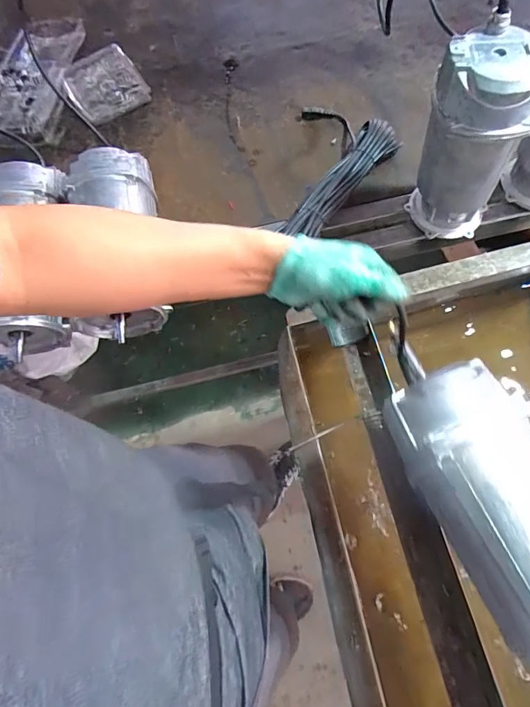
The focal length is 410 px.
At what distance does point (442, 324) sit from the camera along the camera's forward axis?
30.84 inches

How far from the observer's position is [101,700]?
0.890ft

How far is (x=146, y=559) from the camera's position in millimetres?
340

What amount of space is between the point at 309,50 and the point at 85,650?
107.4 centimetres

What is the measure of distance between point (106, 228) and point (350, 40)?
2.846ft

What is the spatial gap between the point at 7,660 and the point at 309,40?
3.611 feet

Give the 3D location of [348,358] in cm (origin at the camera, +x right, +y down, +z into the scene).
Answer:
(13.5, -0.1, 63.1)

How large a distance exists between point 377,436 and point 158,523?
0.344 meters

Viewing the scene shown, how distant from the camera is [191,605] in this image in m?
0.366

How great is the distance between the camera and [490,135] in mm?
441

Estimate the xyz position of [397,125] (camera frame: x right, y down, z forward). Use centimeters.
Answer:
(29.4, -50.4, 81.4)

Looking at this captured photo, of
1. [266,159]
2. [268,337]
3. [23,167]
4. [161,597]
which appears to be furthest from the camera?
[268,337]

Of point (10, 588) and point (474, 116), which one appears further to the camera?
point (474, 116)

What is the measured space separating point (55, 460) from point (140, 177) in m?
0.502

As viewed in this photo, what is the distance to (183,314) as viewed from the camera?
5.312 ft

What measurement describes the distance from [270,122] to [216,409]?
961mm

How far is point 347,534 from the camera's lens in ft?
2.123

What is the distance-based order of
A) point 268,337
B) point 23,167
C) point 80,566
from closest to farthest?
point 80,566 < point 23,167 < point 268,337

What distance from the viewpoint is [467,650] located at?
0.548m

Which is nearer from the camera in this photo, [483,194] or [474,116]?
[474,116]

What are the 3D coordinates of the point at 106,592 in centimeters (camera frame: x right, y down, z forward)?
(-9.4, 14.4, 30.1)

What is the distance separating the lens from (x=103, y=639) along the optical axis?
28.7 cm

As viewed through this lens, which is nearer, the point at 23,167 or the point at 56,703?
the point at 56,703
